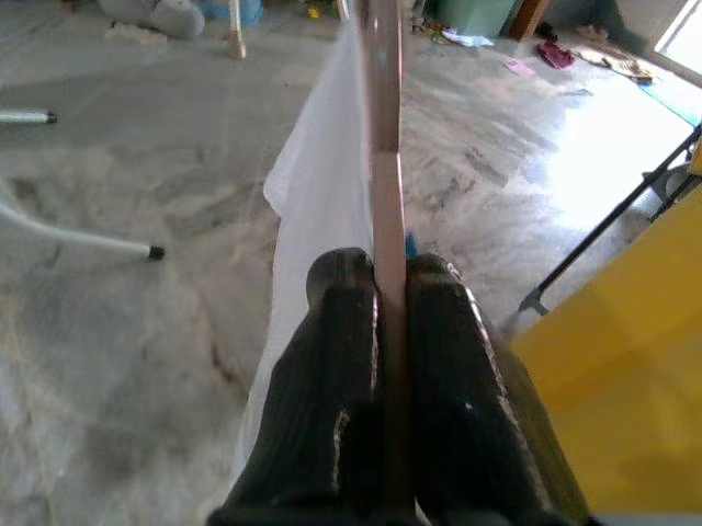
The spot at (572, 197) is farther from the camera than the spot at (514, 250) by 23.6 centimetres.
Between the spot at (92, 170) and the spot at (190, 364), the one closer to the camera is the spot at (190, 364).
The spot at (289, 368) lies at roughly 6.4 centimetres from the camera.
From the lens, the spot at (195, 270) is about 93.8 centimetres away.
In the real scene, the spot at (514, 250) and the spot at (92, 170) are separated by 108.8 centimetres, point to point.
